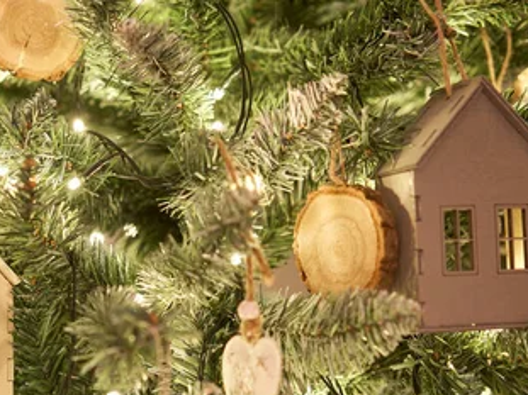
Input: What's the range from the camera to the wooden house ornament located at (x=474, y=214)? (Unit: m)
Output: Approx. 0.646 meters.
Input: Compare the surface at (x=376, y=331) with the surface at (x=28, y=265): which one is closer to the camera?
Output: The surface at (x=376, y=331).
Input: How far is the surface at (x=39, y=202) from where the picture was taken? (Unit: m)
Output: Approx. 0.673 meters.
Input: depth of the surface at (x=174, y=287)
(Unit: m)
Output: Approx. 0.637 meters.
